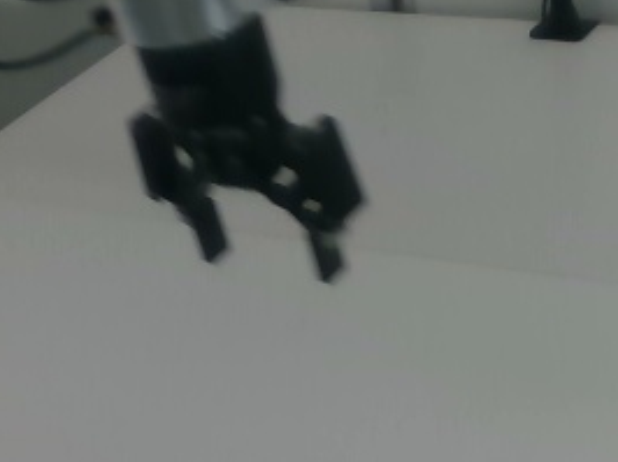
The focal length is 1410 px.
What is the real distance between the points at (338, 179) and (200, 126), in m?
0.086
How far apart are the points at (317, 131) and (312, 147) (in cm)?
1.1
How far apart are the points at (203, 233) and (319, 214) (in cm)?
10.3
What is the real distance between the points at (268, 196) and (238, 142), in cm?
3.5
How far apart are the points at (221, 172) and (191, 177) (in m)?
0.021
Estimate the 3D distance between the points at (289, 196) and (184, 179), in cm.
7.6
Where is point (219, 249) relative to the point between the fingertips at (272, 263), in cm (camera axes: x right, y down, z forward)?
-3.6, -1.0, 2.4
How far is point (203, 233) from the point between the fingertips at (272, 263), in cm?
4.9
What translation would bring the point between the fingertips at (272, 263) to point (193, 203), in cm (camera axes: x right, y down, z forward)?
-4.9, -3.8, -0.1
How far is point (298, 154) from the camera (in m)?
0.792
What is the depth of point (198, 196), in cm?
88.3
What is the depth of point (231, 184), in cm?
84.1
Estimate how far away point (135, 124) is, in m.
0.854
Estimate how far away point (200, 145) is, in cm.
82.7
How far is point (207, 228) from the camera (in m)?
0.893
